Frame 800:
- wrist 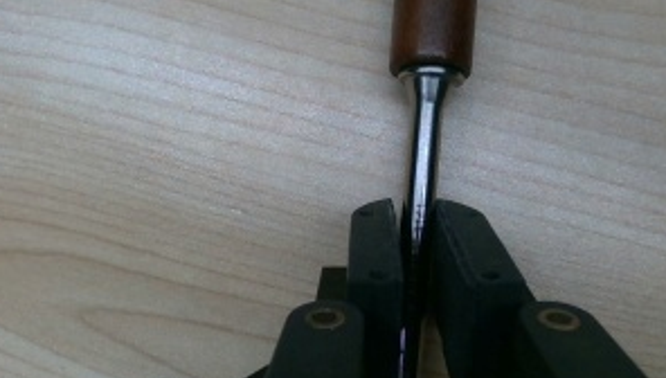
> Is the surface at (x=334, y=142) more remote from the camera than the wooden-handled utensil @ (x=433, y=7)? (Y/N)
Y.
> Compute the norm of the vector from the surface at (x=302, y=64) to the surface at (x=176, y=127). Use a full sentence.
From the surface at (x=302, y=64) to the surface at (x=176, y=127) it is 0.033 metres.
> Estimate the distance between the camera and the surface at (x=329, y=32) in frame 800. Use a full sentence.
The depth of the surface at (x=329, y=32) in frame 800 is 0.116 metres.
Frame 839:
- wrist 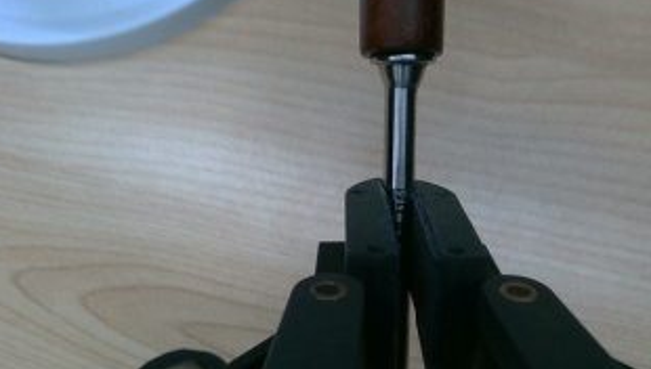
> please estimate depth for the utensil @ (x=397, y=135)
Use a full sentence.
The estimated depth of the utensil @ (x=397, y=135) from the camera is 0.095 metres.
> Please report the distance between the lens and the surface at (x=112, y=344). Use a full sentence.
In camera coordinates, the surface at (x=112, y=344) has a depth of 0.165 metres.
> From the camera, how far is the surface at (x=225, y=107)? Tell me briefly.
The surface at (x=225, y=107) sits 0.182 metres from the camera.
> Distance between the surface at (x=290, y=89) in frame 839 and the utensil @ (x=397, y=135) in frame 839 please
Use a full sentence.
The segment joining the surface at (x=290, y=89) in frame 839 and the utensil @ (x=397, y=135) in frame 839 has a length of 0.094 metres.
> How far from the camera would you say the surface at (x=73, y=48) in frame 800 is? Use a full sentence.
Measured from the camera, the surface at (x=73, y=48) in frame 800 is 0.123 metres away.
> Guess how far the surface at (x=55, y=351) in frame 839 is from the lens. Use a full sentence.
The distance from the camera to the surface at (x=55, y=351) in frame 839 comes out to 0.167 metres.
